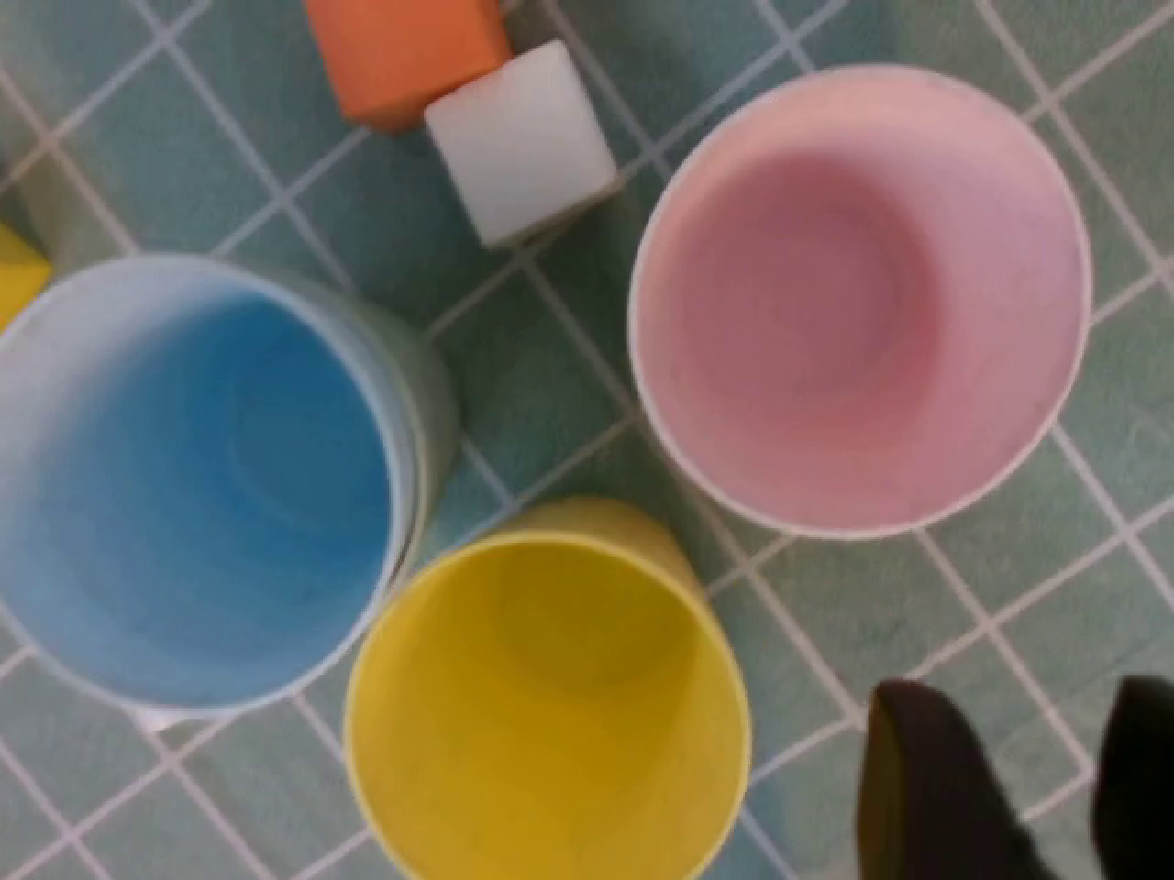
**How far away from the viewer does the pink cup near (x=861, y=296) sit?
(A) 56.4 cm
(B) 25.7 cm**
(B) 25.7 cm

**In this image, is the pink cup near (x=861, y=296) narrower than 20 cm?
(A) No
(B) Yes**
(B) Yes

